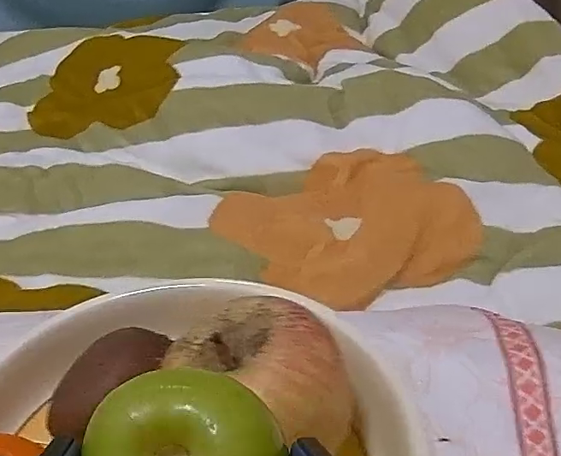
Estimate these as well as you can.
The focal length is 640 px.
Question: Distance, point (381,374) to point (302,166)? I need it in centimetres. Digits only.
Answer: 52.0

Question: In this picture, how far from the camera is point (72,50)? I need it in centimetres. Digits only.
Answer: 102.3

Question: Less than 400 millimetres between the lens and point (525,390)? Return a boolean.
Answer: True

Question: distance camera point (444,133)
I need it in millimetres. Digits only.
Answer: 732

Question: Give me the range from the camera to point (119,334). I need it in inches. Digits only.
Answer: 10.4

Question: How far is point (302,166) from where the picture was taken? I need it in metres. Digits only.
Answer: 0.749

